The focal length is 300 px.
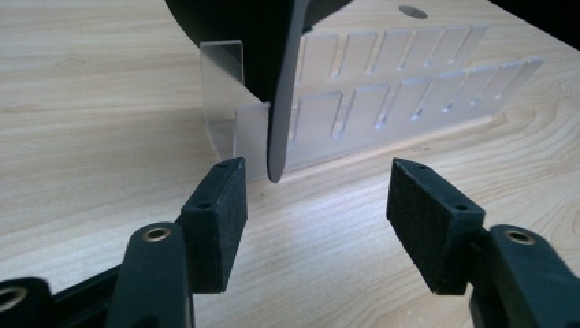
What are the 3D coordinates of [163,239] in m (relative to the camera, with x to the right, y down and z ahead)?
(-0.028, 0.017, 0.066)

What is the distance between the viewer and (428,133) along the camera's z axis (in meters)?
0.318

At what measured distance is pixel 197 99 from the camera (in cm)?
29.2

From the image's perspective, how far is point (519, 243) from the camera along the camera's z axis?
0.062 metres

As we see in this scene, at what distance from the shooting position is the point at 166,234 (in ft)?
0.222

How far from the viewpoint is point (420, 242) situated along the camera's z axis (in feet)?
0.279

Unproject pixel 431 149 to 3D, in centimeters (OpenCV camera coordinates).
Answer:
(14.6, -1.5, 30.6)

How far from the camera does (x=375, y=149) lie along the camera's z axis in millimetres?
294

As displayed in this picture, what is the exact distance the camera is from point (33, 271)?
0.160 meters

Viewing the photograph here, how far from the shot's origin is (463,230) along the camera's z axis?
0.234ft

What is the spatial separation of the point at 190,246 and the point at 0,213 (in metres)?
0.184

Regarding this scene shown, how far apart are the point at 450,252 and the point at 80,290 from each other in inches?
3.31

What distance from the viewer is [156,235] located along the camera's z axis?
0.069 metres

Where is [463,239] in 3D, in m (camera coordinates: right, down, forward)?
(0.042, 0.018, 0.072)

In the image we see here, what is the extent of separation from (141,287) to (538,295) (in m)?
0.068
